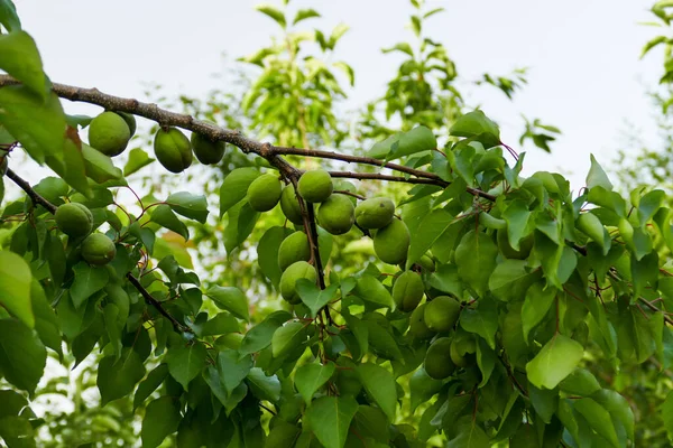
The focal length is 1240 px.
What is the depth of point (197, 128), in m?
1.103
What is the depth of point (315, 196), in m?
1.038
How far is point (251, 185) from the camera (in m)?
1.084
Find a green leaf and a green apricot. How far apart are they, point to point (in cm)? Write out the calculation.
Green leaf: pixel (476, 260), depth ≈ 99.6 cm
Green apricot: pixel (173, 149), depth ≈ 109.4 cm
Difference in the image plane ≈ 27.4 cm
Depth difference = 109.4 − 99.6 = 9.8 cm
Straight-line distance = √(difference in the image plane² + depth difference²) = √(27.4² + 9.8²) = 29.1 cm
